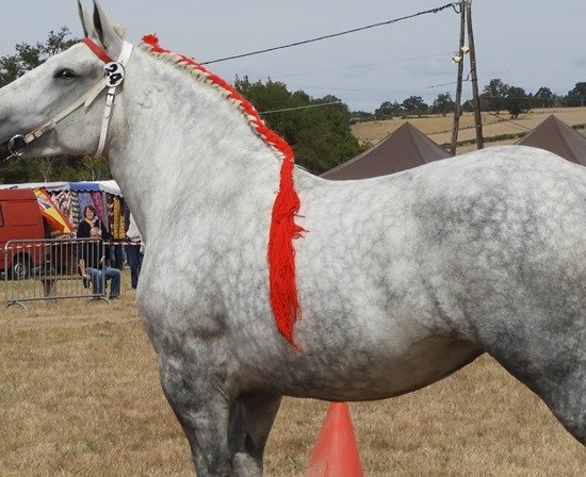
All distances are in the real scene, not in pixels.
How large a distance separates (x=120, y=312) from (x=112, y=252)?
3956mm

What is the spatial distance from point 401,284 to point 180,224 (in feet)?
3.89

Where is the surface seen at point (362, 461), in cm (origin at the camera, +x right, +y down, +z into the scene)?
(49, 157, 851)

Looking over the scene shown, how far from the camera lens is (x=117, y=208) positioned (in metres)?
27.2

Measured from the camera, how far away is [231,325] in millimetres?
5174

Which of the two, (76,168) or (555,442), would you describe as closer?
(555,442)

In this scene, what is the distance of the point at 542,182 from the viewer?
4.62m

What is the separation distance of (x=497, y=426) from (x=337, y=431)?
2328mm

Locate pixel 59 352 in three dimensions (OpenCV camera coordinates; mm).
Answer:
(-2863, 1402, 14785)

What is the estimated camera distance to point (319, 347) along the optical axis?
4925 mm

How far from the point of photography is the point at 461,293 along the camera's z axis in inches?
182

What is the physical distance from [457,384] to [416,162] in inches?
647

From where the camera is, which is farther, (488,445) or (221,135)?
(488,445)

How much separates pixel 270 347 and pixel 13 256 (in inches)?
842

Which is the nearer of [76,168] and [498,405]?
[498,405]

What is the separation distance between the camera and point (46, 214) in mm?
30766

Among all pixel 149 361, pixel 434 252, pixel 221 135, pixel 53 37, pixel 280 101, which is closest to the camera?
pixel 434 252

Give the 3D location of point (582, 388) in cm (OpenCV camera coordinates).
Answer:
(107, 56, 452)

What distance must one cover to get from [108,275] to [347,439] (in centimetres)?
1417

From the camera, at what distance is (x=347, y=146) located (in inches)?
2792

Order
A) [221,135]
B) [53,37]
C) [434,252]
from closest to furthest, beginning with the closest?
[434,252], [221,135], [53,37]

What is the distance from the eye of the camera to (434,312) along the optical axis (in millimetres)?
4690

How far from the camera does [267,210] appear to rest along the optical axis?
5232 mm
